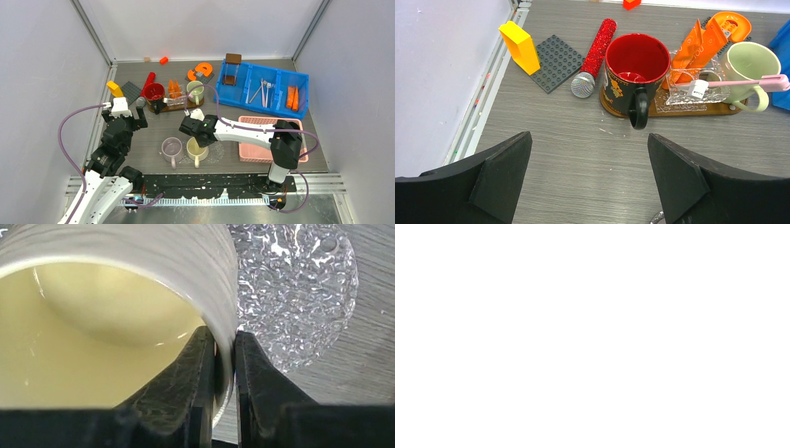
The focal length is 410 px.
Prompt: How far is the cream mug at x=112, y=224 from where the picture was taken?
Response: ~0.126 meters

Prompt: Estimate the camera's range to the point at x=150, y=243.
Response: ~0.125 meters

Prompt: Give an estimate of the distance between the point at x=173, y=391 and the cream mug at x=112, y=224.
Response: ~0.062 meters

